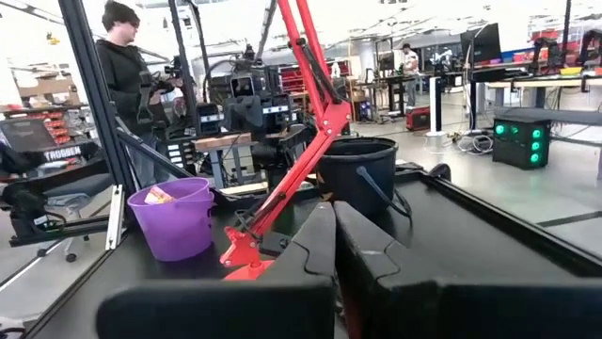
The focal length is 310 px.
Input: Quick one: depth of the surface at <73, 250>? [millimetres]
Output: 2708
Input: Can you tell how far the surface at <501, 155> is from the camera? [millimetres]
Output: 3589
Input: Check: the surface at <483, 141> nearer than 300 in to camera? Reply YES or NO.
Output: YES.
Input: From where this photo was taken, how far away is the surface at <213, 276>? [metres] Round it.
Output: 0.48
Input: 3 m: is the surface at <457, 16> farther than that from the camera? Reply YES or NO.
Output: YES.
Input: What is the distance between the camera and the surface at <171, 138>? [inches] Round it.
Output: 90
